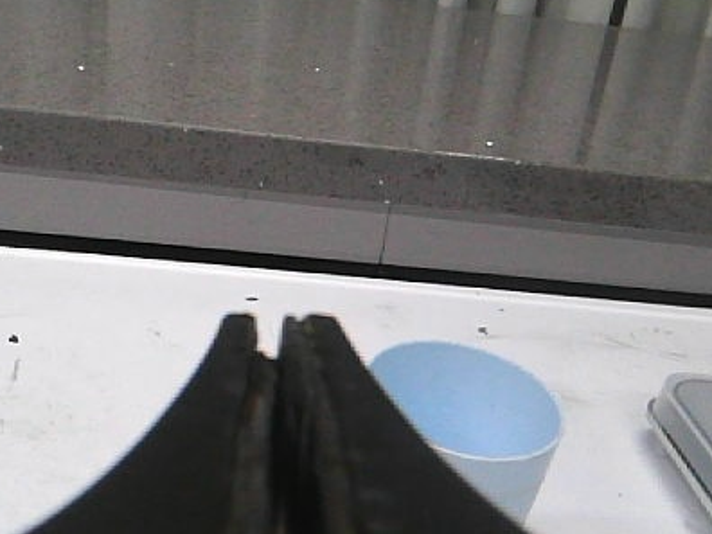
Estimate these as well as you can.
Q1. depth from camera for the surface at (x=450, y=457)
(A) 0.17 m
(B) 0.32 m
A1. B

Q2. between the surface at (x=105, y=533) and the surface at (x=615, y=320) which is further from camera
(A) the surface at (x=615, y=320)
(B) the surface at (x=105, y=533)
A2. A

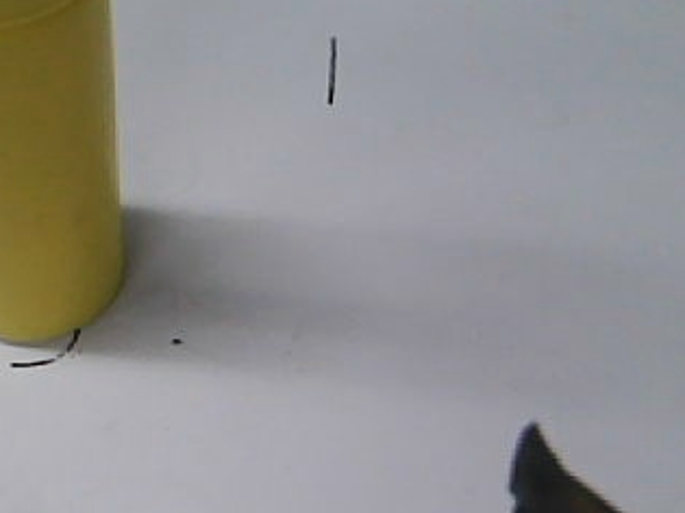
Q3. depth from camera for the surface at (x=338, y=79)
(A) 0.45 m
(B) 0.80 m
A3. A

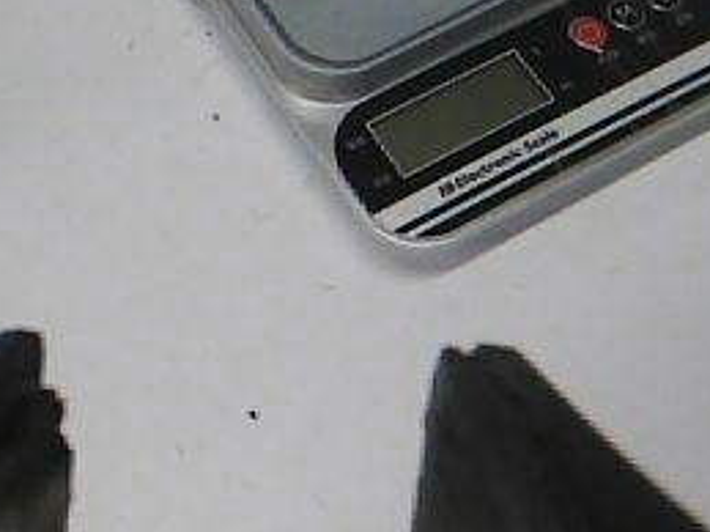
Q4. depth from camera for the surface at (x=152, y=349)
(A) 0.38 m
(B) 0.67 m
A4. A

